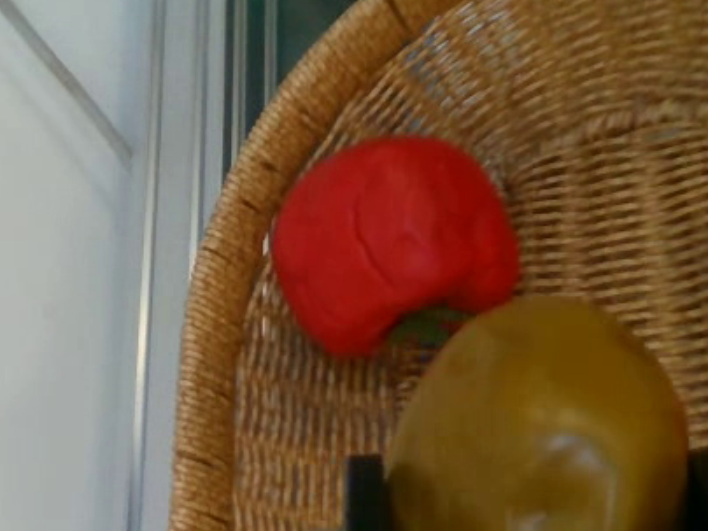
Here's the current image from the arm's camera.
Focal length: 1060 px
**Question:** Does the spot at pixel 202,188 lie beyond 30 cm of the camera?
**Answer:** yes

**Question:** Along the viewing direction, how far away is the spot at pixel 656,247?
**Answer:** 35.2 cm

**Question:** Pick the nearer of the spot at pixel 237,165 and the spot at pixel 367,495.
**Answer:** the spot at pixel 367,495

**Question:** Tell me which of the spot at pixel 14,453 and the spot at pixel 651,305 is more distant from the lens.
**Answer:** the spot at pixel 14,453

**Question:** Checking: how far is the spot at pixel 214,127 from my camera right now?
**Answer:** 53.8 cm

